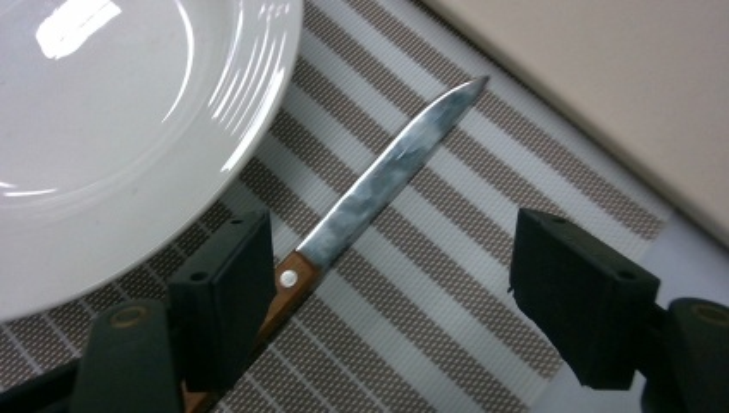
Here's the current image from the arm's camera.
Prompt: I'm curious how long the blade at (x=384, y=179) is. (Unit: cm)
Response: Best guess, 10.5 centimeters.

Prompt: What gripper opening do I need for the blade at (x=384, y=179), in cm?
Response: 1.5 centimeters wide.

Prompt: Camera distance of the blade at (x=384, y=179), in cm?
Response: Somewhere near 15.4 centimeters.

